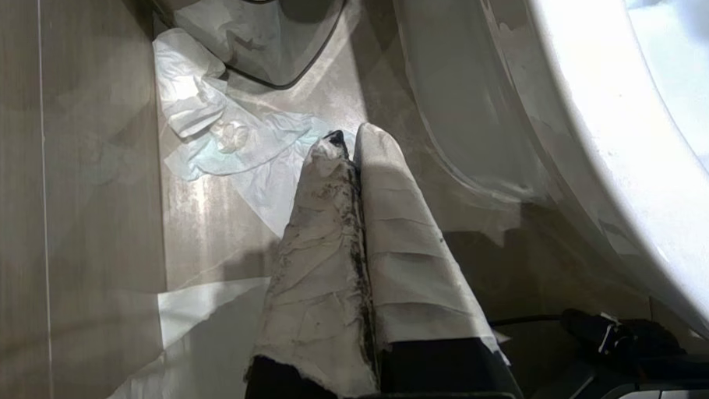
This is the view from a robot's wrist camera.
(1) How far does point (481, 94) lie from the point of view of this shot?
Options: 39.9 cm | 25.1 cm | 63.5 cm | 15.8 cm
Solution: 63.5 cm
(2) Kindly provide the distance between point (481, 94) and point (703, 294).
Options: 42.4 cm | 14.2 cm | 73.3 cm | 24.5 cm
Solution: 42.4 cm
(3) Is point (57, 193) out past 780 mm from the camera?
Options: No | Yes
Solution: No
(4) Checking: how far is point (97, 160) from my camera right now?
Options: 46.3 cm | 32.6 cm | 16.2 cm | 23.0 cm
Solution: 46.3 cm
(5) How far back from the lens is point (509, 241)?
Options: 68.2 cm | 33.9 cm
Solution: 68.2 cm
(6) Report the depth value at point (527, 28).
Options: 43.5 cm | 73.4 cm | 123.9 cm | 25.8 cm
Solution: 25.8 cm
